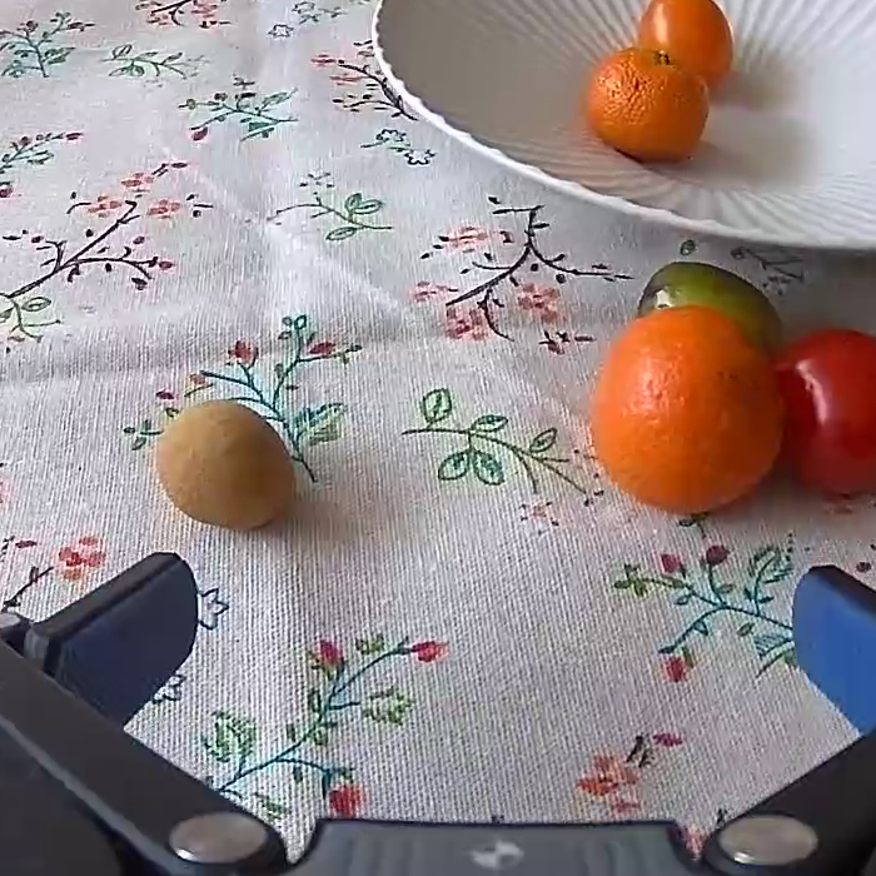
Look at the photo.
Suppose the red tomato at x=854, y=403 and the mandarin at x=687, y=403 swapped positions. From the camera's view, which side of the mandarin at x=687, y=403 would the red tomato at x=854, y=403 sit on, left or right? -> left
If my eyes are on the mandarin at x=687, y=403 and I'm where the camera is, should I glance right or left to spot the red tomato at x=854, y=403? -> right
